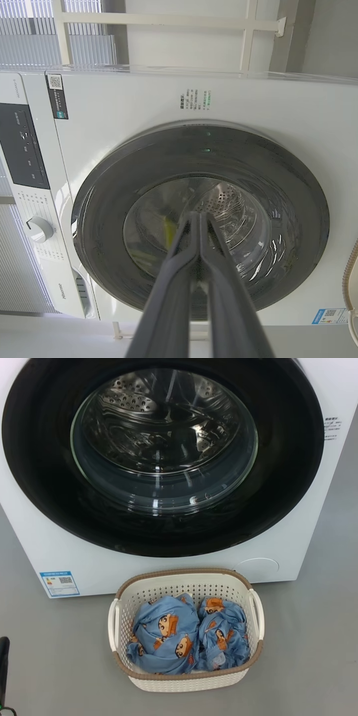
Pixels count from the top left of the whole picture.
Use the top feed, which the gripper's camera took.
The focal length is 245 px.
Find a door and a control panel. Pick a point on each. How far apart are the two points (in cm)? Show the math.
Door: pixel (102, 198), depth ≈ 40.2 cm
Control panel: pixel (18, 144), depth ≈ 40.7 cm
Offset across the image ≈ 17.1 cm
Depth offset = 40.7 - 40.2 = 0.5 cm
Distance = √(offset across the image² + depth offset²) = √(17.1² + 0.5²) = 17.1 cm
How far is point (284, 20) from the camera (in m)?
1.008
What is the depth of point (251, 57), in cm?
115.3
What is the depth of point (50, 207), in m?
0.463
